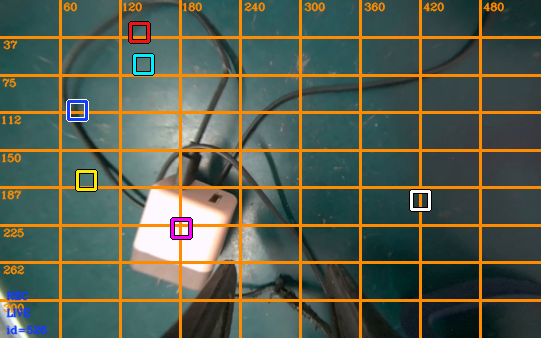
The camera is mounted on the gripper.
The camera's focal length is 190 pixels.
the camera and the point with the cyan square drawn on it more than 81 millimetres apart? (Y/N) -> Y
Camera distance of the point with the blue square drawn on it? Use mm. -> It's about 122 millimetres away.
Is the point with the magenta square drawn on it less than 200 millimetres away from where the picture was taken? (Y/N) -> Y
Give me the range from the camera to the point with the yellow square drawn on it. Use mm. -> 127 millimetres or so.
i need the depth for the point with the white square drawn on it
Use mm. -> Roughly 112 millimetres.
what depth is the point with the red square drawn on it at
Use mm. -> The point with the red square drawn on it sits about 113 millimetres away.
